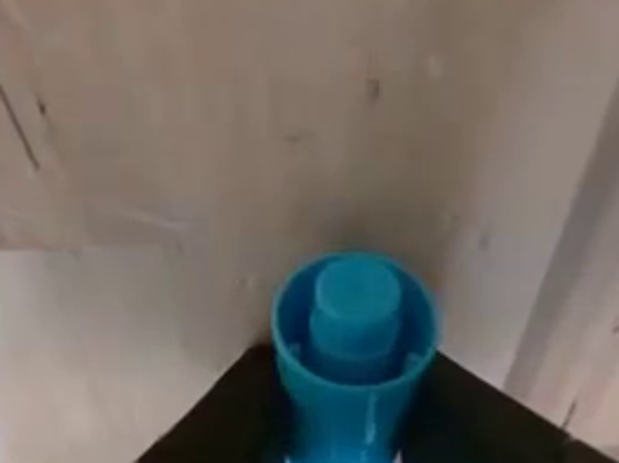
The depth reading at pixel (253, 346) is 0.101 m.
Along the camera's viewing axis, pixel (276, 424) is 0.081 m out.
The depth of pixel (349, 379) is 0.086 m.
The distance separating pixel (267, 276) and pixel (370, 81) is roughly 0.029 m.
